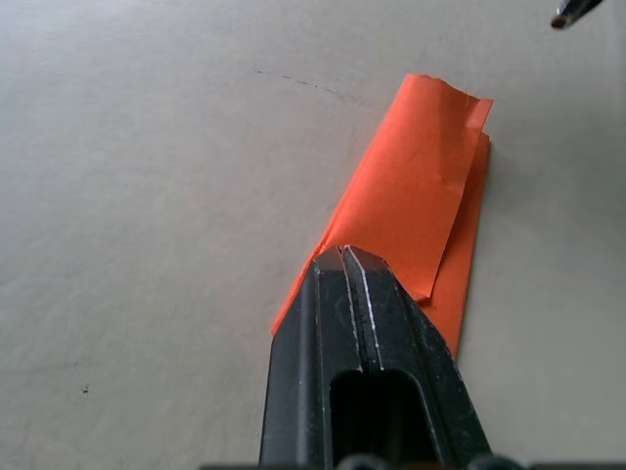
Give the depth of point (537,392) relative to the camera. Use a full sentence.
In camera coordinates, point (537,392) has a depth of 0.098 m.
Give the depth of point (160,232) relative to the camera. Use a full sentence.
In camera coordinates, point (160,232) has a depth of 0.108 m.
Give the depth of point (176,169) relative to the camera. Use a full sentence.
In camera coordinates, point (176,169) has a depth of 0.120 m.
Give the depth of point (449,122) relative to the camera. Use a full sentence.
In camera coordinates, point (449,122) has a depth of 0.138 m.
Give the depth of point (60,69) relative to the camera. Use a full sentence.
In camera coordinates, point (60,69) has a depth of 0.138 m.
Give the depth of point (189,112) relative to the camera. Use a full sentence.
In camera coordinates, point (189,112) has a depth of 0.134 m.
